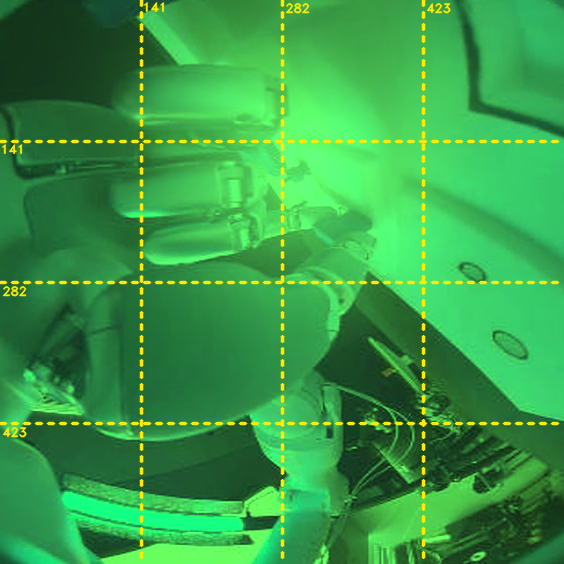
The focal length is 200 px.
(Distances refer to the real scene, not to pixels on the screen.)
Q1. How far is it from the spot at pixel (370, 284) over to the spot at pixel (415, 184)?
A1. approx 22.1cm

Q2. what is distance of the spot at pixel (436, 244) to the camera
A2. Somewhere near 8.1cm.

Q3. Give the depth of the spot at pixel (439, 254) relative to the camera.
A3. The depth is 8.4cm.

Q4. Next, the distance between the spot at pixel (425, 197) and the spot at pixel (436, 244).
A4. 2.5cm or so.

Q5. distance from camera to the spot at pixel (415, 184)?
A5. Maybe 6.7cm.

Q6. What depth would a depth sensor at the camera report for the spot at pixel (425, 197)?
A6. Looks like 6.6cm.

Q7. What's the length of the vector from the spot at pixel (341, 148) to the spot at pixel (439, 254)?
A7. About 6.7cm.

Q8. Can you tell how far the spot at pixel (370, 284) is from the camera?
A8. Roughly 27.6cm.

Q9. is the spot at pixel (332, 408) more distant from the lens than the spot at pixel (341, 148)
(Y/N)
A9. Y

